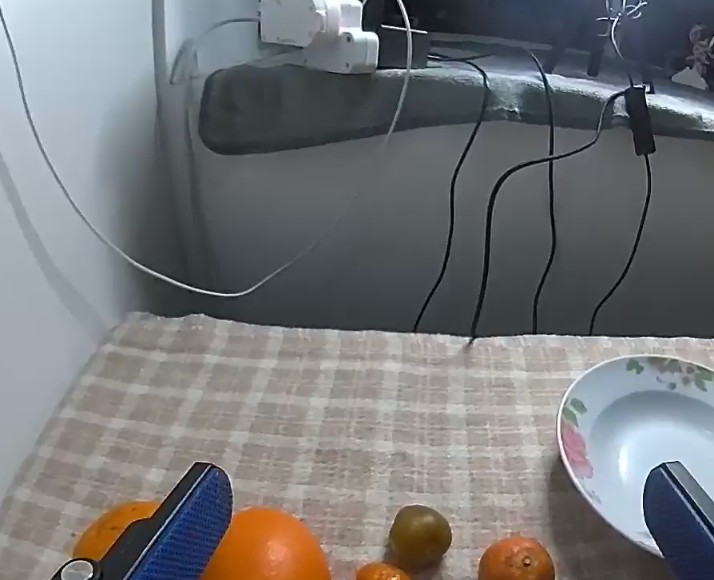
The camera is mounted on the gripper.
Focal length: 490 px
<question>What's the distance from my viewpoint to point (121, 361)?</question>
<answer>379 mm</answer>
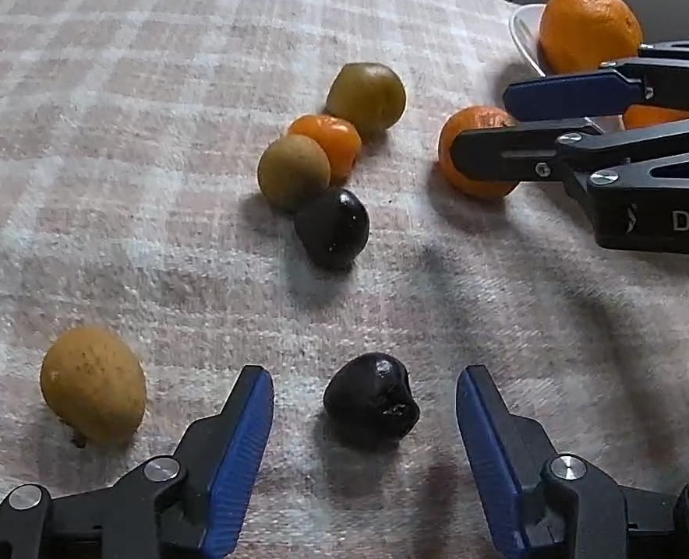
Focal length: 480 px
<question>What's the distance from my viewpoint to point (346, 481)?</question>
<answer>122 mm</answer>
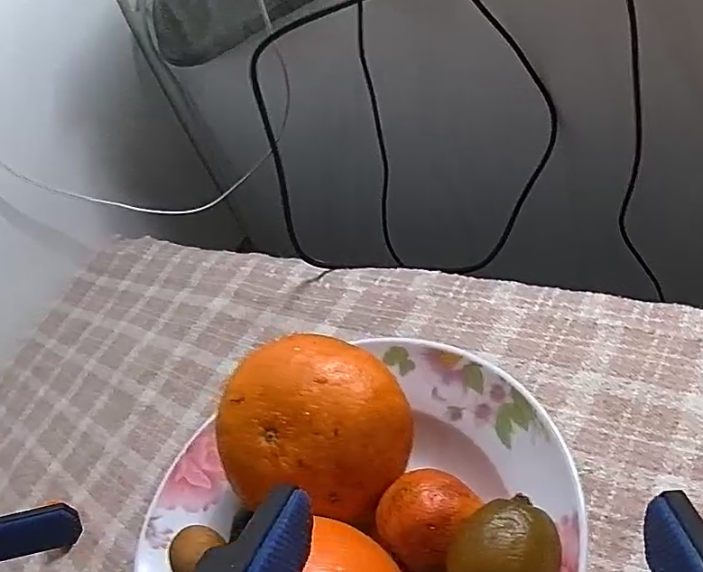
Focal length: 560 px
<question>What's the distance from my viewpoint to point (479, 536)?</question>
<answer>135 mm</answer>
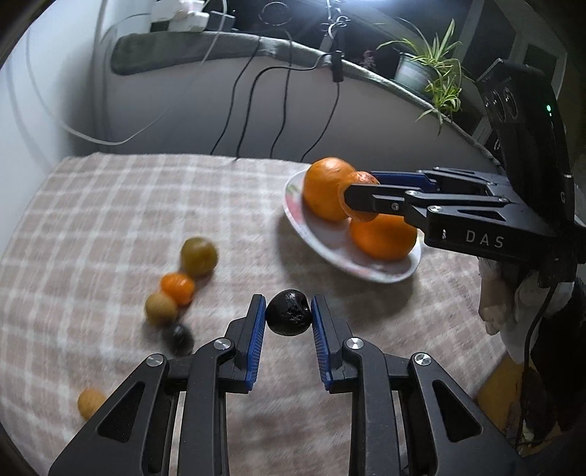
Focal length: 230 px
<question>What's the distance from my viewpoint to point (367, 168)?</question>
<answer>555 mm</answer>
